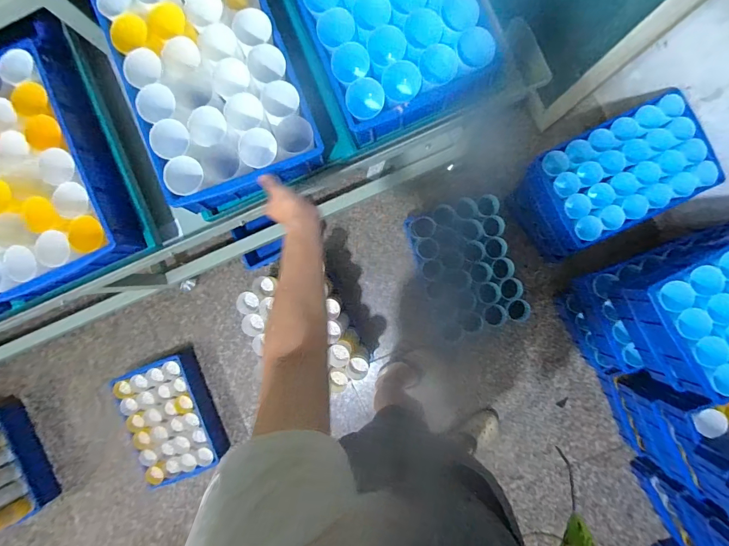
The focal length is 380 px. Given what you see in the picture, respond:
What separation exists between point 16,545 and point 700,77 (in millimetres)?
2904

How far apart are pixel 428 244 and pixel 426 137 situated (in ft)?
1.08

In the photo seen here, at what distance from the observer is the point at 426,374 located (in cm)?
120.9

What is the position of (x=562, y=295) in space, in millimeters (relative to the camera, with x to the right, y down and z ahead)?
(647, 73, 1245)

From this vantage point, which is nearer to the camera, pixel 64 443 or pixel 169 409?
pixel 169 409

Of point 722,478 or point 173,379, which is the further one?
point 173,379

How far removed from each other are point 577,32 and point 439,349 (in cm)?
95.9

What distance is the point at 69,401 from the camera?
1.51 meters

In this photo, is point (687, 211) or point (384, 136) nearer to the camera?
point (384, 136)

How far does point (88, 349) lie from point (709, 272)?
192.3 cm

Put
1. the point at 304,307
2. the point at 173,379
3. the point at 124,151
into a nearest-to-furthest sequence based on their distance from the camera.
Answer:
the point at 304,307 < the point at 124,151 < the point at 173,379

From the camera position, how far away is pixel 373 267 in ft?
4.40

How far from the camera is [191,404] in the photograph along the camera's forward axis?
1.34 m

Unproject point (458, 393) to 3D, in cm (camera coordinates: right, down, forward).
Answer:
(30.4, 39.2, 123.3)

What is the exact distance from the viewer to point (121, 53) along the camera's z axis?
24.83 inches

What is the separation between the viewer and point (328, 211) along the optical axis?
123.7 cm

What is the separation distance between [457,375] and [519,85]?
939 mm

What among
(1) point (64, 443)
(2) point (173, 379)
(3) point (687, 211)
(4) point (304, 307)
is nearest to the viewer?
(4) point (304, 307)

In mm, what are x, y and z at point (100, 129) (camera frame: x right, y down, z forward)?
(-520, -284, 750)

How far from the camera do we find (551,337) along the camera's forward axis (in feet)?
4.19

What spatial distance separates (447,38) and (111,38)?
55.0 cm

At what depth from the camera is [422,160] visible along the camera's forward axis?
119.7 cm

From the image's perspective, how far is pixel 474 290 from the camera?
108.5 cm
